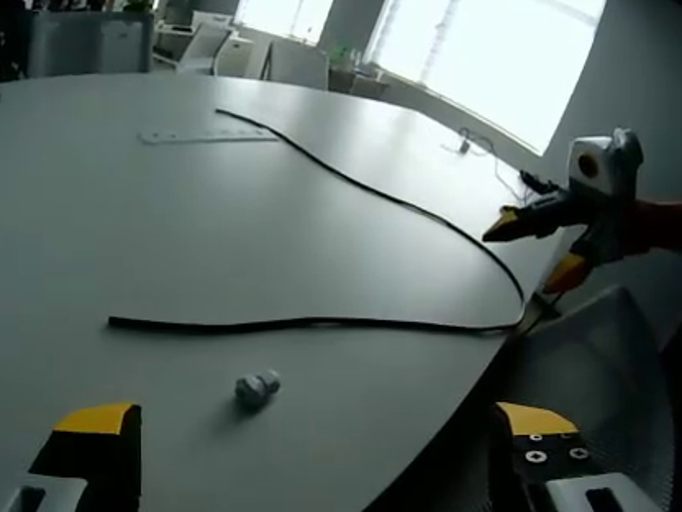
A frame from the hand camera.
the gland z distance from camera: 22.3 centimeters.
